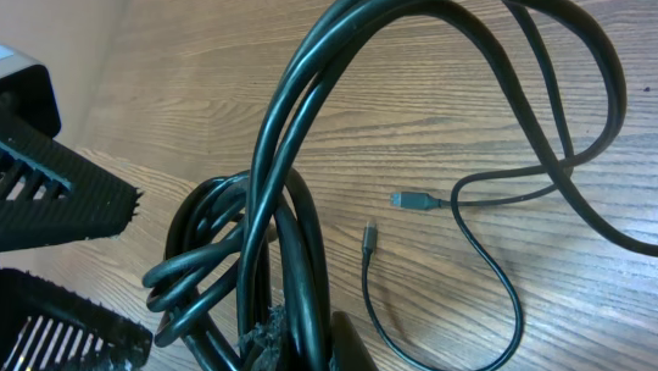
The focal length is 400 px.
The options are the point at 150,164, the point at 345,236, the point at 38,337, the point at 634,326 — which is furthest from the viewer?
the point at 150,164

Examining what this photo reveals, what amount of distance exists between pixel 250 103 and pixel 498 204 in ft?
1.139

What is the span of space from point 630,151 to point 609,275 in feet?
0.274

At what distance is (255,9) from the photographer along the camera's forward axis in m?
0.581

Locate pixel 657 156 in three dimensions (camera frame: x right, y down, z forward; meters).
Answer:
(0.213, -0.019, 0.258)

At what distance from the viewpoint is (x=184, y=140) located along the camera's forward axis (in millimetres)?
605

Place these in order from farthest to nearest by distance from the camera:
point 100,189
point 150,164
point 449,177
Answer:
point 150,164 > point 449,177 > point 100,189

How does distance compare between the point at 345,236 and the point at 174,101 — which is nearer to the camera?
the point at 345,236

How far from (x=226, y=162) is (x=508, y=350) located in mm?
391

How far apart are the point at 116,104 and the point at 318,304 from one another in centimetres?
86.0

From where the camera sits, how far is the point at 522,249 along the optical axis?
290 millimetres

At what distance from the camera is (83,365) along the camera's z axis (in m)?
0.158

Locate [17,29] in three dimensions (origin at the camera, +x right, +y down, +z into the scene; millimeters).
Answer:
(-621, -310, 768)

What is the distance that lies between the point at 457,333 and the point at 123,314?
0.504 meters

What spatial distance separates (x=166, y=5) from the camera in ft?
2.540

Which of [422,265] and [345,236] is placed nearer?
[422,265]

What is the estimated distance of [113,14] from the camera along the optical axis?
2.920 feet

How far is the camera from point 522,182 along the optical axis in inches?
11.91

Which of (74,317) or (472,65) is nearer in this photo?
(74,317)

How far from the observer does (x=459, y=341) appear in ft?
0.985

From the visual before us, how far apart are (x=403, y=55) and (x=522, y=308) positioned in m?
0.255

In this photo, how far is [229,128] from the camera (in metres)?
0.542

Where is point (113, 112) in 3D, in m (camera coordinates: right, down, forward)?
(-0.442, -0.149, 0.798)
